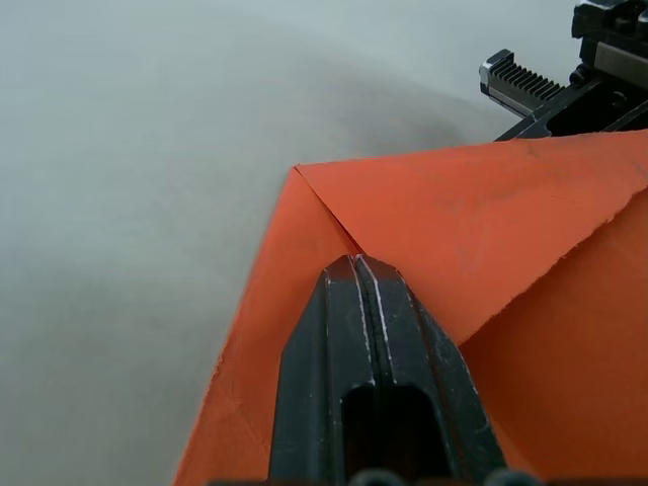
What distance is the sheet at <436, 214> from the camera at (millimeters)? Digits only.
103
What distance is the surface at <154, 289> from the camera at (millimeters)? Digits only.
95
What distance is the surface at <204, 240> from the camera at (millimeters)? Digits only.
105
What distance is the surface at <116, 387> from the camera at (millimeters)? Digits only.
82
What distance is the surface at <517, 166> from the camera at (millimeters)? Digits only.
106
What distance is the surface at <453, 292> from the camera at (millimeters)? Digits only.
93
